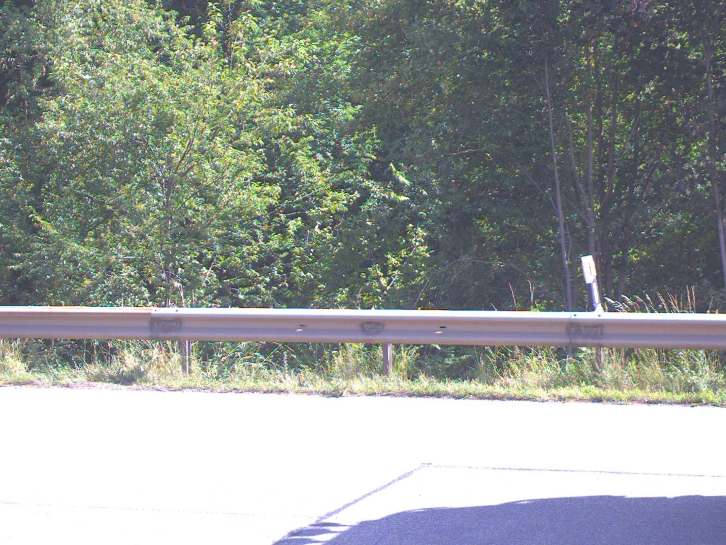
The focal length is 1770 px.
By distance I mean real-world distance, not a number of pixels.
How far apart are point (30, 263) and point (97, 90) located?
2.60m

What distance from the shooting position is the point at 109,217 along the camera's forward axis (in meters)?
25.8

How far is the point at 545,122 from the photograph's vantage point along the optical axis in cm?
2072

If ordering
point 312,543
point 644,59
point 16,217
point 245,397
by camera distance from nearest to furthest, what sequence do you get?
point 312,543
point 245,397
point 644,59
point 16,217

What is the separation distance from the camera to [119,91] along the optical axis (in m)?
24.5

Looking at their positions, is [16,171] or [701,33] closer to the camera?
[701,33]

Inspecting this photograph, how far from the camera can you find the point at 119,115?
23777 mm

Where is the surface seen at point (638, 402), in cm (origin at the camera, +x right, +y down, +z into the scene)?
(233, 109, 1495)

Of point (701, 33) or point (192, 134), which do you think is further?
point (192, 134)

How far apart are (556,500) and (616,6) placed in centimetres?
1090

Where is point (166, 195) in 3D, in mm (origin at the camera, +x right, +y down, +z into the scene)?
(-2936, -1138, 26321)

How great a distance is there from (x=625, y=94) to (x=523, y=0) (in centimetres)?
210

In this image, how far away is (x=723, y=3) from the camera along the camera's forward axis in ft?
63.5

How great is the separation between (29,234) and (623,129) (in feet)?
26.9

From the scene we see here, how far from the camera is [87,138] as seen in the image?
24.7 meters

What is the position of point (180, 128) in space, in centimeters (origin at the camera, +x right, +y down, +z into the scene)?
(-254, -199, 2455)

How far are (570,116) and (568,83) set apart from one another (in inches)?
15.1

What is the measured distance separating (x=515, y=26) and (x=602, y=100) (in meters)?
1.48

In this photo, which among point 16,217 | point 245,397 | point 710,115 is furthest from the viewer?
point 16,217

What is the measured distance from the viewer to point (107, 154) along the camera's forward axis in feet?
83.6

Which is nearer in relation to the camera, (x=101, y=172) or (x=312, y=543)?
(x=312, y=543)

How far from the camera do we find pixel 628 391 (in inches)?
614

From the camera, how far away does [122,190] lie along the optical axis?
2469 cm
